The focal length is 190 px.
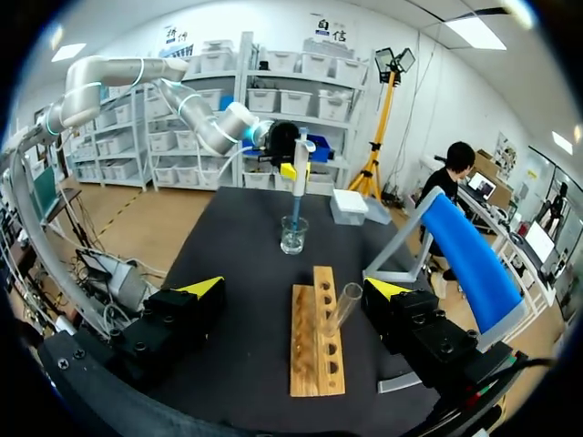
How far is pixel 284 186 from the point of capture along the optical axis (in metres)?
2.030

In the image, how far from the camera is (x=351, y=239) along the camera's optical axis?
0.567 m

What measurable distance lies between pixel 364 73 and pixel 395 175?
1.545 metres

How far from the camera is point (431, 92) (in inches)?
69.00

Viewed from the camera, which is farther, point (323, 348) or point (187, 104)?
point (187, 104)

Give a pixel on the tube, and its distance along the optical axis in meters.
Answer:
[343, 309], 0.191 meters

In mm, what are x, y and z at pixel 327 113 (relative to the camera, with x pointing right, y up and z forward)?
(299, 922, 1608)

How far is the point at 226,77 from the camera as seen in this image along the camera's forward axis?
171.0 centimetres

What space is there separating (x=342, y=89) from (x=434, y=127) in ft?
4.989

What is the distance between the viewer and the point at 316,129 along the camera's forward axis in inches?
86.30

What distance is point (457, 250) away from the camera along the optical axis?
0.210 meters

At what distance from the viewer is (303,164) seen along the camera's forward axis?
1.211 ft

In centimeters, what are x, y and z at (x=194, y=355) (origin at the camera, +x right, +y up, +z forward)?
(-18.1, -25.7, 23.7)

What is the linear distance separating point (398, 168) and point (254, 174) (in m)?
1.951

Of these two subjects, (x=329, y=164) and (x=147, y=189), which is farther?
(x=147, y=189)

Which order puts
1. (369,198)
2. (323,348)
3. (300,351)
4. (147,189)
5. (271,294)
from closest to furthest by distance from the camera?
(323,348)
(300,351)
(271,294)
(369,198)
(147,189)

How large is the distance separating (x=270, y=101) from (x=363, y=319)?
71.67 inches

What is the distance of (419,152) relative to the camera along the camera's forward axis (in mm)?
2253
